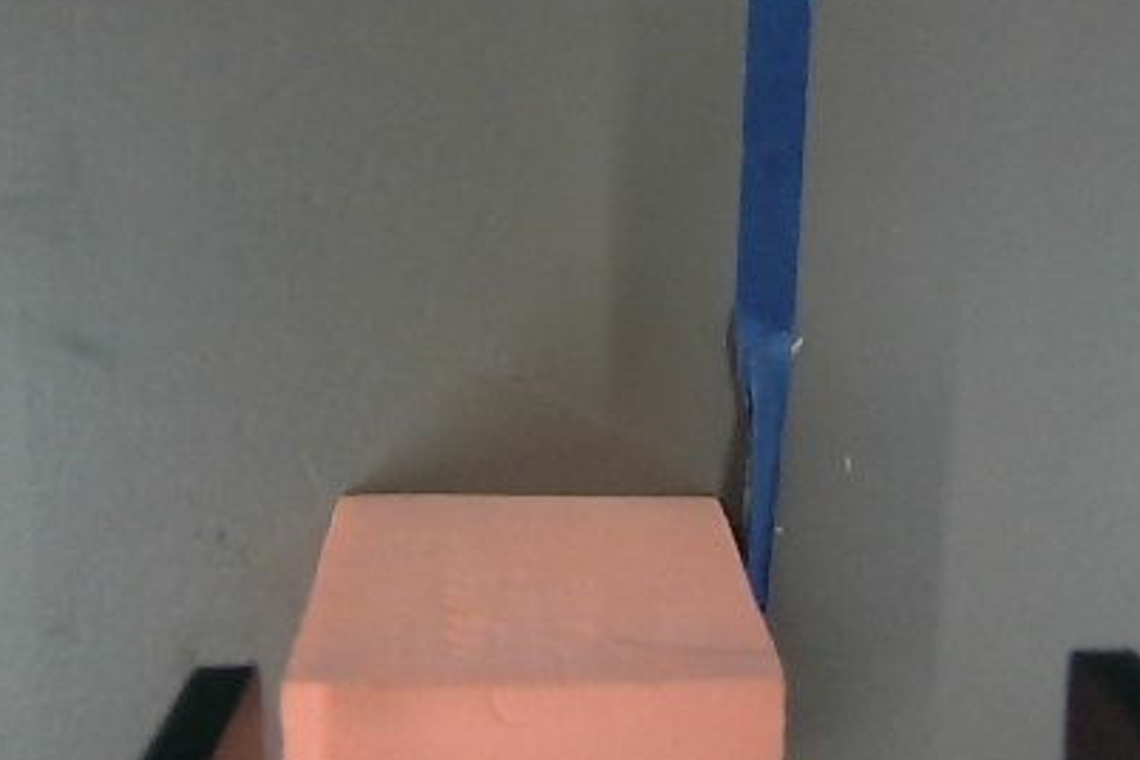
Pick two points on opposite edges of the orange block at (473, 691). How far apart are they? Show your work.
True span ≈ 5.8 cm
Edge pixels: (282, 691), (784, 691)
Span in pixels = 784 - 282 = 502 px
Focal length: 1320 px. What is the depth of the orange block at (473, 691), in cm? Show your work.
Depth = focal length · true span / span in pixels = 1320 · 5.8 / 502 = 15.3 cm
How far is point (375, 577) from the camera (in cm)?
18.0
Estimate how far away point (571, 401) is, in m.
0.209
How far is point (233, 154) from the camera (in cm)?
20.1
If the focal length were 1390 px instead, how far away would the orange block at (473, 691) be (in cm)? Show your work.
Depth = focal length · true span / span in pixels = 1390 · 5.8 / 502 = 16.1 cm
